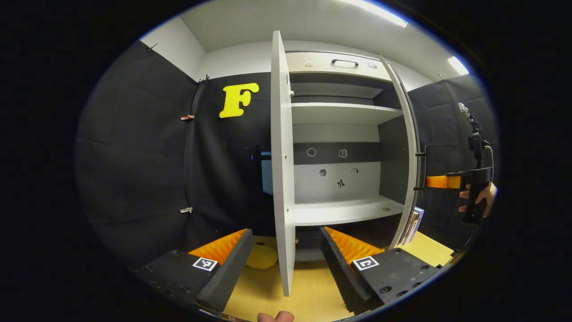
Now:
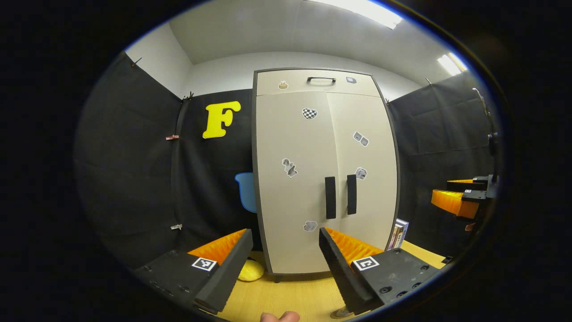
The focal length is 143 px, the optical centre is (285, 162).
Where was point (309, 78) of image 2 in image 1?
[333, 60]
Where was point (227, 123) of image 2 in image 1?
[245, 103]
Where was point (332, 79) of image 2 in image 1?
[355, 63]
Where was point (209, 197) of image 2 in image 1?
[223, 178]
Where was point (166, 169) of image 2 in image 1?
[180, 149]
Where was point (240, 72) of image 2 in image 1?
[255, 58]
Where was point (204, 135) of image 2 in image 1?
[221, 114]
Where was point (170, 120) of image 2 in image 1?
[185, 101]
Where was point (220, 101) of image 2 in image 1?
[238, 83]
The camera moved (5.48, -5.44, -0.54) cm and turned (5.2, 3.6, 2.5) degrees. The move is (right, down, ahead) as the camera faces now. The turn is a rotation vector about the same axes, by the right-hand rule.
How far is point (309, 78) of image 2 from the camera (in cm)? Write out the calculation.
Match in image 1: (333, 60)
Lens distortion: too large to triangulate
Depth ≈ 49.3 cm
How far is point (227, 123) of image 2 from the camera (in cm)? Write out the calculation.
Match in image 1: (245, 103)
Lens distortion: too large to triangulate
Depth ≈ 97.5 cm
